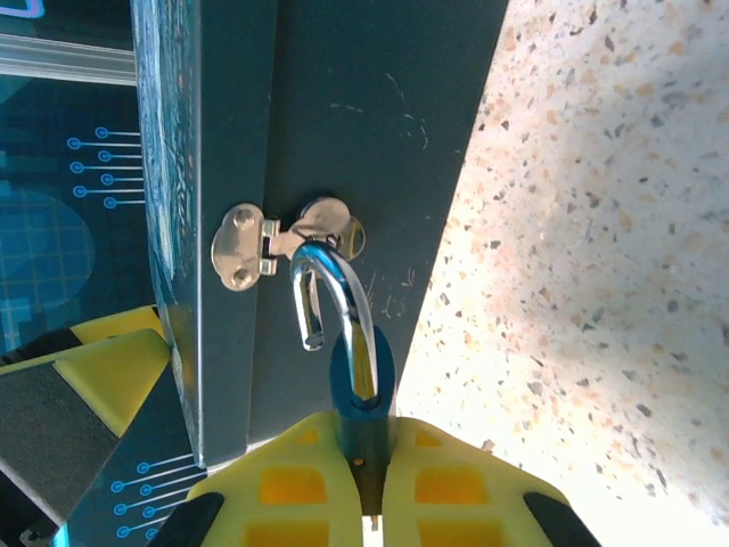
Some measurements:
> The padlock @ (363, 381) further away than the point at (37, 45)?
No.
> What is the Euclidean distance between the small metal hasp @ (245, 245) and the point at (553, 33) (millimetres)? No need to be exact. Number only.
86
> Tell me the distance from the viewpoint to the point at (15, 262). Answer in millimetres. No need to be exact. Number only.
641
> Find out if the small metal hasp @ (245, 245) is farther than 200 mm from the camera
No.
